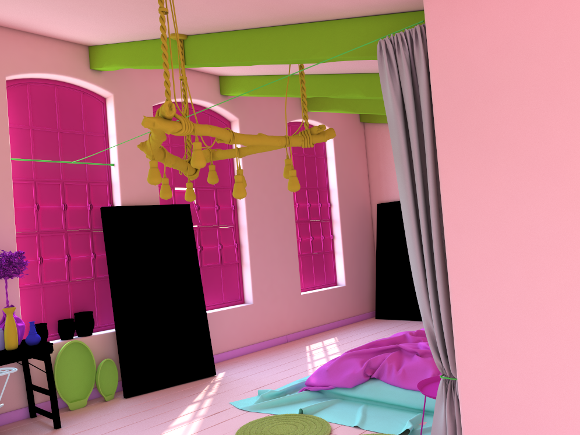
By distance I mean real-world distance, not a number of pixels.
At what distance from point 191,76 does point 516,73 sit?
5.54 m

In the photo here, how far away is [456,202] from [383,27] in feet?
4.53

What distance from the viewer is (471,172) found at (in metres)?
2.70

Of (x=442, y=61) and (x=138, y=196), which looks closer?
(x=442, y=61)

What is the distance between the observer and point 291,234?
28.0 ft

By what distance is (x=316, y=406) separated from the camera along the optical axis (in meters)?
4.82

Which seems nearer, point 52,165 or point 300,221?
point 52,165

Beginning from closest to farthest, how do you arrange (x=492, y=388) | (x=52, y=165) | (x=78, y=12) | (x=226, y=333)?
(x=492, y=388), (x=78, y=12), (x=52, y=165), (x=226, y=333)

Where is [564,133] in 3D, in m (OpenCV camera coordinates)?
(1.27, -0.39, 2.39)

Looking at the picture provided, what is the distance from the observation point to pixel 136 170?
6536 mm

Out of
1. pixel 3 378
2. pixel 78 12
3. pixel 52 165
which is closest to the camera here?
pixel 78 12

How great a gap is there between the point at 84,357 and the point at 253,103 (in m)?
4.49

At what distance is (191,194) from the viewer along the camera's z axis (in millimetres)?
4643

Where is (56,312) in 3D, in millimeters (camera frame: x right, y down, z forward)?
(-2661, 1080, 5861)

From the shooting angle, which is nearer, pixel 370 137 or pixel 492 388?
pixel 492 388

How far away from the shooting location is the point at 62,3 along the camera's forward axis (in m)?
4.16

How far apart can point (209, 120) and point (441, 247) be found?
5.52 meters

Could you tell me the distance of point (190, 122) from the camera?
3369mm

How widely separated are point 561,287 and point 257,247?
5.80m

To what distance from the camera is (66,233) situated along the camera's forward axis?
603cm

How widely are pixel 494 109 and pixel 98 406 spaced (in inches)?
196

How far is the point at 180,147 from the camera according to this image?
732 cm

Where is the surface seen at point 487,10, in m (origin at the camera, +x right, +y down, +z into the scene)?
(1.00, -1.05, 2.63)
